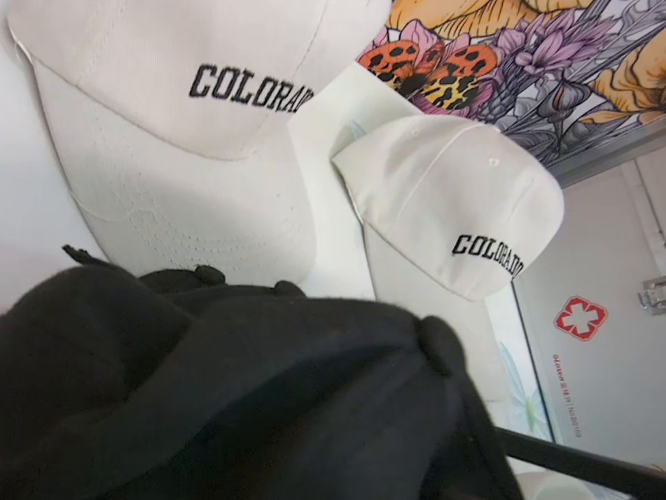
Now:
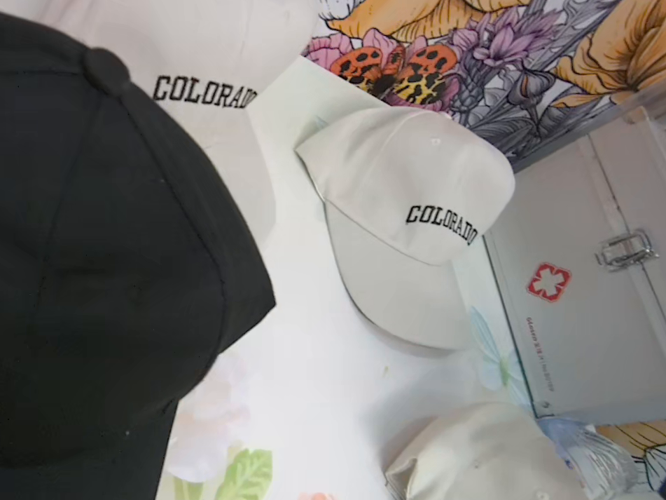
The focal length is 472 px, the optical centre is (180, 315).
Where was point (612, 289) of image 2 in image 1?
[654, 334]
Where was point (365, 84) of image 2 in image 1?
[394, 82]
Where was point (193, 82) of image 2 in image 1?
[246, 76]
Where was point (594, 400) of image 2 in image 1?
[627, 452]
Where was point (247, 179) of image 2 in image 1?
[285, 198]
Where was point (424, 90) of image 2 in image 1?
[454, 94]
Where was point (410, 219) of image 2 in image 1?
[457, 250]
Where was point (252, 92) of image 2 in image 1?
[309, 94]
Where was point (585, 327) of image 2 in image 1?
[621, 372]
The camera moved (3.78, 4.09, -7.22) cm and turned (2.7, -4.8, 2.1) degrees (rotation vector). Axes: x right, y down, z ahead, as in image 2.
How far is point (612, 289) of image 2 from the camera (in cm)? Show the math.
Same point in image 1: (654, 334)
Lens distortion: small
Without the rotation = (654, 334) rotated by (-2.7, 4.8, -2.1) degrees = (743, 339)
Shift in x = 743 - 612 = 131 px
Pixels from centre = 743 - 180 = 563 px
Depth = (focal length * move right - pixels from centre * move ahead) / shift = (472 * 3.78 - 563 * (-7.22)) / 131 = (1784.16 - (-4064.86)) / 131 = 5849.02 / 131 = 44.6 cm
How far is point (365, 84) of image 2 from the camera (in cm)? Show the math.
Same point in image 1: (394, 82)
Lens distortion: small, but non-square pixels can throw off triangulation
Depth ≈ 55.7 cm
